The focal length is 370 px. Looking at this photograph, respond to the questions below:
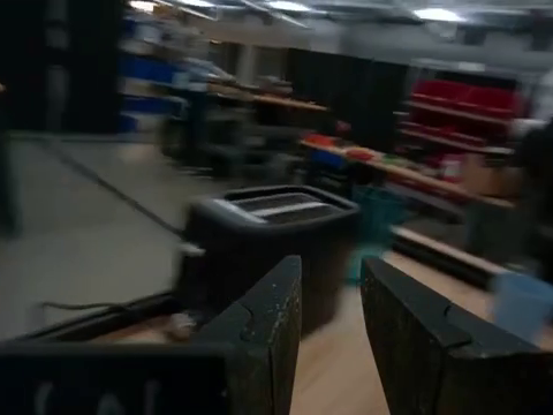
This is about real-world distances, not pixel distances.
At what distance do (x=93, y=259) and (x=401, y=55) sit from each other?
4219 millimetres

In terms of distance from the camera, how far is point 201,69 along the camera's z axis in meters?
3.961

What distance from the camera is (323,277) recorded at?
45.5 centimetres

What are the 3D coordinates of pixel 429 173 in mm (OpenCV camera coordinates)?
(1185, -264, 2816)

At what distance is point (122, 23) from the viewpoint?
4682 millimetres

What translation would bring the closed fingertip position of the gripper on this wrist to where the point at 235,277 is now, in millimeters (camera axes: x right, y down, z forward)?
(-57, 48, 261)

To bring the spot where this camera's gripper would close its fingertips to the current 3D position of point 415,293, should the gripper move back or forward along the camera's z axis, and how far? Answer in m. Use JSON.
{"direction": "back", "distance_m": 0.031}

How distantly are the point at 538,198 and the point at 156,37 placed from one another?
17.396 ft

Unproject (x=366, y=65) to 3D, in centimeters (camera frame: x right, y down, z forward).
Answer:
(111.4, -174.8, 452.2)

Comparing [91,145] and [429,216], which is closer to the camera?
[429,216]

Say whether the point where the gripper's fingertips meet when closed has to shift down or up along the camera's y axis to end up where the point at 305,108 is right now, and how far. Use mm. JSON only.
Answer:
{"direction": "up", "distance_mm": 1038}

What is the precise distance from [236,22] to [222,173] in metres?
2.353

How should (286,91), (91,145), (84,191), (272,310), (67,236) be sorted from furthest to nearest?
(91,145) > (286,91) > (84,191) > (67,236) > (272,310)

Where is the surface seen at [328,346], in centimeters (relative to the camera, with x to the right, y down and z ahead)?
(6.6, 17.3, 46.0)

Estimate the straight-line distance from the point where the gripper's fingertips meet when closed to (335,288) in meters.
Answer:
0.398

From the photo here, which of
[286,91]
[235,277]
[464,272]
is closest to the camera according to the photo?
[235,277]

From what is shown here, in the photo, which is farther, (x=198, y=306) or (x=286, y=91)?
(x=286, y=91)

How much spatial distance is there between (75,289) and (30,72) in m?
3.349

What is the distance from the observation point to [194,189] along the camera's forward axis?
12.326 feet

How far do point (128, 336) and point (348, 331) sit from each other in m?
0.273

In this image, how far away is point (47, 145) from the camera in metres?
4.339

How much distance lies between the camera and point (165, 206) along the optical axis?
10.445 ft

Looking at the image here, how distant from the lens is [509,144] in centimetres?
57.7

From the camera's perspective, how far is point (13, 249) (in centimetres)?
219.1

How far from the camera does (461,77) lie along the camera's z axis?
12.914ft

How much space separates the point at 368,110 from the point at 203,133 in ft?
6.512
